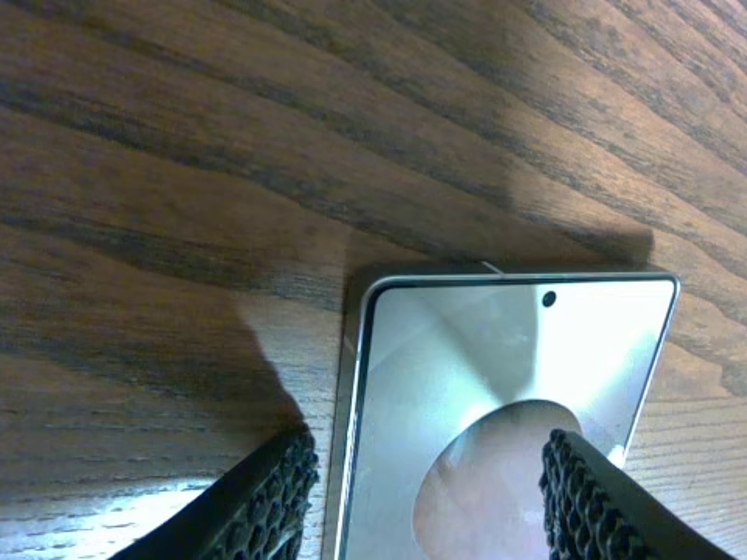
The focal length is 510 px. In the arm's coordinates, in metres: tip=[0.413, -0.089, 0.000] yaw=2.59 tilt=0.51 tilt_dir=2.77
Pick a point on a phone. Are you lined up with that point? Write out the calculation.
Phone: at (470, 343)
Going straight down, the gripper lands at: (408, 442)
Error right in the picture ≈ 0.013 m
Error up in the picture ≈ 0.020 m
Picture right, in the arm's axes = (cos(yaw), sin(yaw)) = (cos(2.59), sin(2.59)) = (-0.852, 0.524)
Picture up, in the arm's axes = (-sin(yaw), cos(yaw)) = (-0.524, -0.852)
Move = error right · picture right + error up · picture up = 0.013 · (-0.852, 0.524) + 0.020 · (-0.524, -0.852) = (-0.022, -0.010) m
Goal = tip + move = (0.413, -0.089) + (-0.022, -0.010) = (0.391, -0.099) m
Length of the move = √((-0.022)² + (-0.010)²) = 0.024 m
Lined up (within 0.02 m)? 0.024 ≥ 0.02, so no
